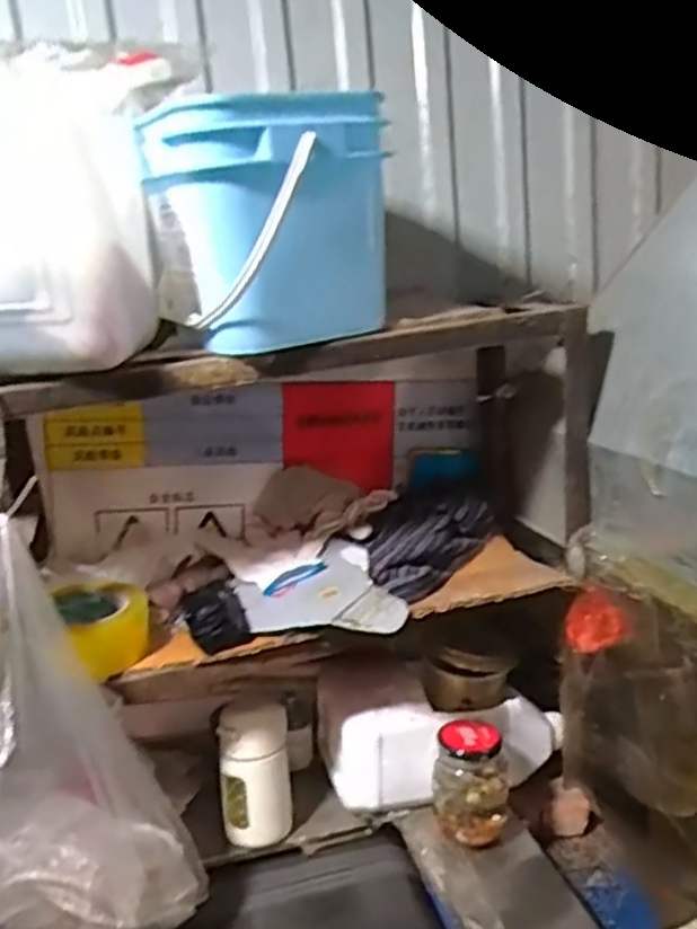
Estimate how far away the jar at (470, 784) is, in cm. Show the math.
Opposite edges: (470, 719), (470, 848)
Physical size ≈ 14.3 cm
Size in the image = 848 − 719 = 129 px
Focal length ≈ 750 px
Depth = focal length × physical size / size in the image = 750 × 14.3 / 129 = 83.1 cm
